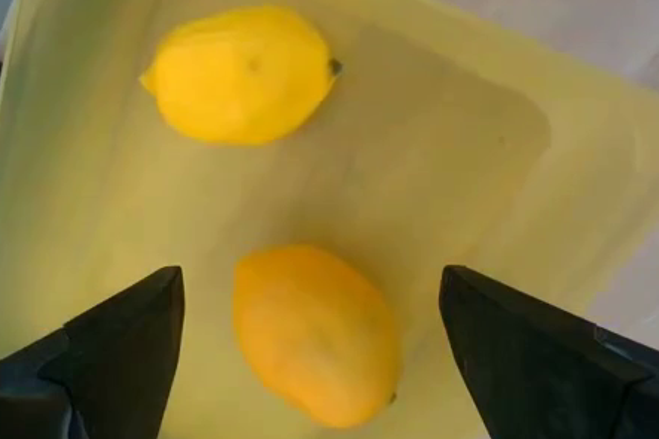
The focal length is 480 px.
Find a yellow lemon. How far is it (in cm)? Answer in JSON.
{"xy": [314, 319], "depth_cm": 17.0}
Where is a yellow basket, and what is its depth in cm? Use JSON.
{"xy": [487, 158], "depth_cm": 18.5}
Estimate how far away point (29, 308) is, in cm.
24.9
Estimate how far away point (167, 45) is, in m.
0.163
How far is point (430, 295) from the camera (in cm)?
20.6
